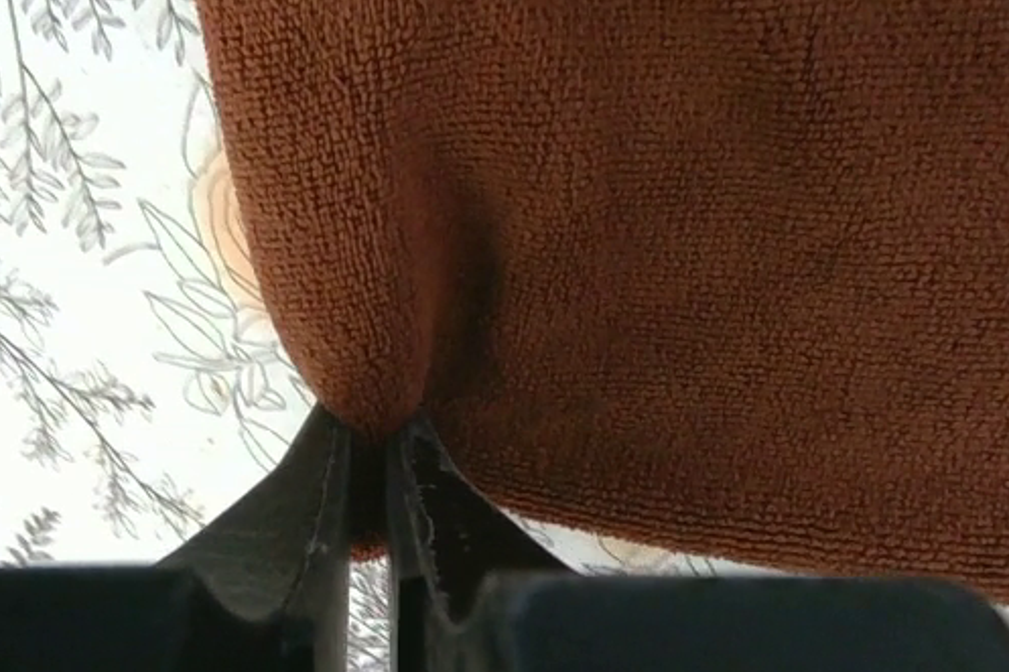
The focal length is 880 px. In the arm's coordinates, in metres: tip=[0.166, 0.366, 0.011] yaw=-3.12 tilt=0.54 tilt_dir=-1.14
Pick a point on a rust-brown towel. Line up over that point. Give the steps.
Rust-brown towel: pixel (723, 98)
Going straight down, the gripper lands at: (382, 390)
Gap right in the image ≈ 0.049 m
Gap up in the image ≈ 0.054 m
Image right, in the arm's axes = (cos(yaw), sin(yaw)) = (cos(-3.12), sin(-3.12)) = (-1.000, -0.022)
Image up, in the arm's axes = (-sin(yaw), cos(yaw)) = (0.022, -1.000)
Move = gap right × image right + gap up × image up = 0.049 × (-1.000, -0.022) + 0.054 × (0.022, -1.000) = (-0.048, -0.055) m
New position = tip + move = (0.166, 0.366) + (-0.048, -0.055) = (0.118, 0.311) m
Distance to move = √((-0.048)² + (-0.055)²) = 0.073 m
Lined up already (within 0.02 m)? 0.073 ≥ 0.02, so no
